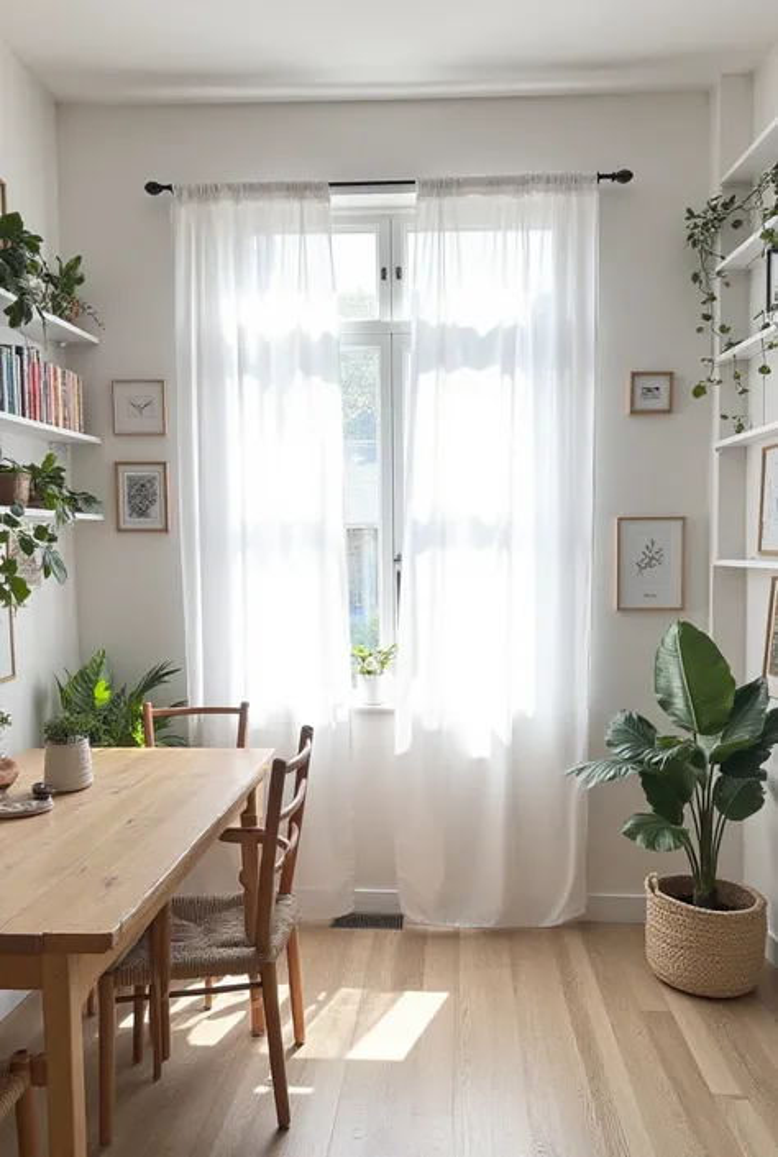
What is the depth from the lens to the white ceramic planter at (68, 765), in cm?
238.3
